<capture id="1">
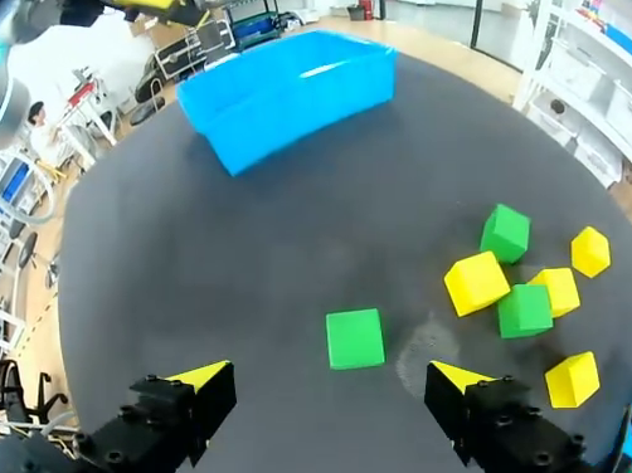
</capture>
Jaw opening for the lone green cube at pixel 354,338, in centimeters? Best guess: 2.8cm.
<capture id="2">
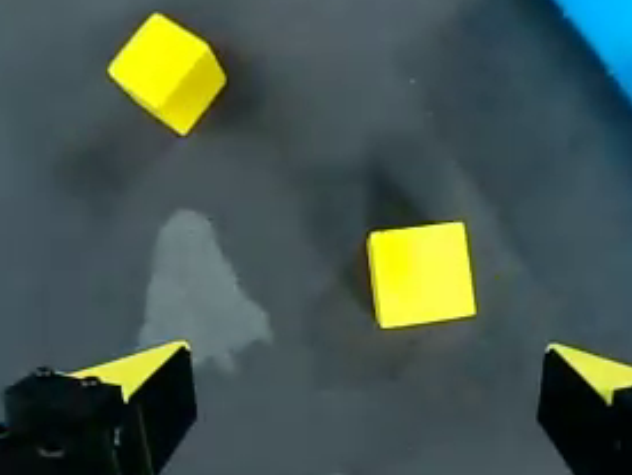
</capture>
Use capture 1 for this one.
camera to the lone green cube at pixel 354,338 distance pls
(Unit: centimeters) About 13.2cm from the camera.
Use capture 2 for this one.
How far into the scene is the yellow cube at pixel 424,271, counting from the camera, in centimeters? It's roughly 14.8cm from the lens.
